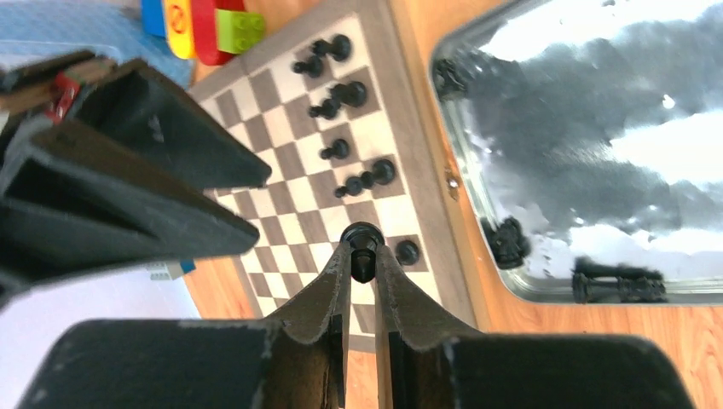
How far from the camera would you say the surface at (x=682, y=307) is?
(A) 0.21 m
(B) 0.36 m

(A)

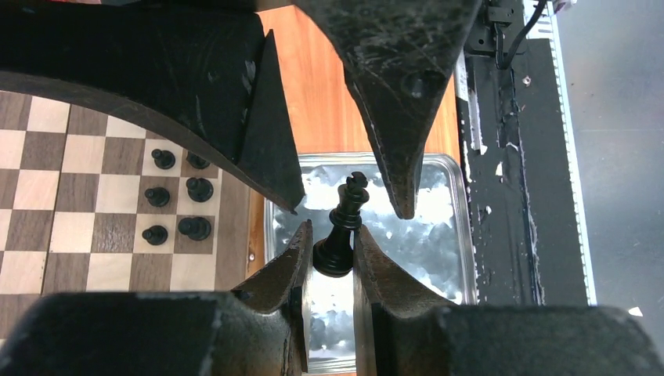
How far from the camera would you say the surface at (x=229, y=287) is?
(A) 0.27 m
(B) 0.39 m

(A)

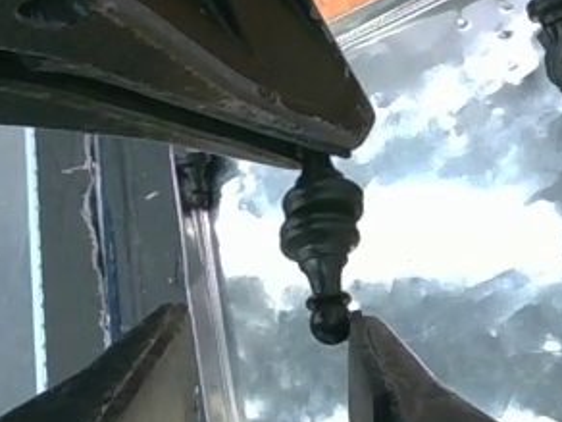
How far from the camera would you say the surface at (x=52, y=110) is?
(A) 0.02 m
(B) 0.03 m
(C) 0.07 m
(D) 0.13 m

(D)

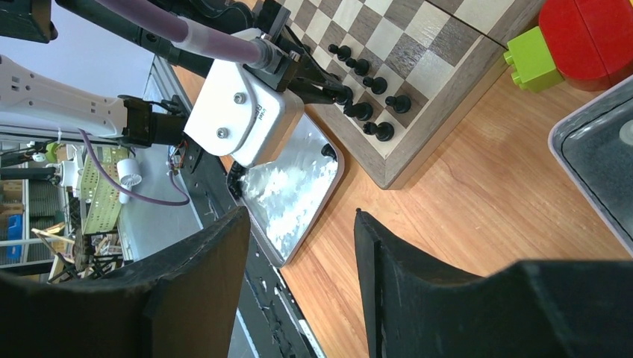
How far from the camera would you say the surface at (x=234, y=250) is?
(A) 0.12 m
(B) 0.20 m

(A)

